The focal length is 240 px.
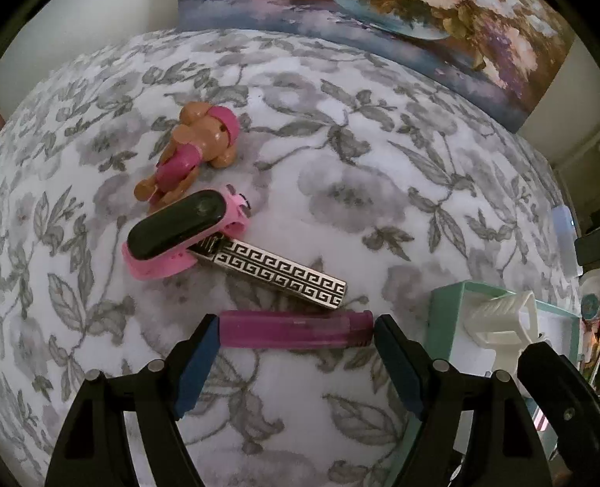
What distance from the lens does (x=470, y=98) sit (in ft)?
0.83

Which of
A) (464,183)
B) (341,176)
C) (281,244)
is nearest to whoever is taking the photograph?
(281,244)

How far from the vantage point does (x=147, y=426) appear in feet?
0.13

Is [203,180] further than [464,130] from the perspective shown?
No

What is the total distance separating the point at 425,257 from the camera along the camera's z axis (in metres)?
0.15

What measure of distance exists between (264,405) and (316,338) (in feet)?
0.16

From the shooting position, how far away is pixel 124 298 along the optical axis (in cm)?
11.4

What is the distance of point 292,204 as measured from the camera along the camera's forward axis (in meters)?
0.15

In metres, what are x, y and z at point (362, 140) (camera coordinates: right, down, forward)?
(0.051, -0.083, 0.176)

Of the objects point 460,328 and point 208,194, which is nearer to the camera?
point 208,194

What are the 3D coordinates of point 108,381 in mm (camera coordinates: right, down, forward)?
(-72, 51, 57)

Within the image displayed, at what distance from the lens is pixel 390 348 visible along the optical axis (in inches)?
3.67

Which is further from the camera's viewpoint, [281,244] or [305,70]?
[305,70]

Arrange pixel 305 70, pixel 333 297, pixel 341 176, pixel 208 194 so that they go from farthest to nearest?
1. pixel 305 70
2. pixel 341 176
3. pixel 333 297
4. pixel 208 194

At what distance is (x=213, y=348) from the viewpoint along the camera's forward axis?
0.322ft

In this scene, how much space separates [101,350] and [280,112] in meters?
0.22

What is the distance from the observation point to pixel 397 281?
0.14 meters

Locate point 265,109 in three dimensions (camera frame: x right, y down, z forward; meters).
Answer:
(-0.028, -0.111, 0.174)

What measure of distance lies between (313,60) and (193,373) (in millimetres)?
301

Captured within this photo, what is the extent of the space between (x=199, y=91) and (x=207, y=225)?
0.17 metres

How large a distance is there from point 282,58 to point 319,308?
26.2 cm

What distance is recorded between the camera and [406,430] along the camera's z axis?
0.360ft

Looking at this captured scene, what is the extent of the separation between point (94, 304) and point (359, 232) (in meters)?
0.18
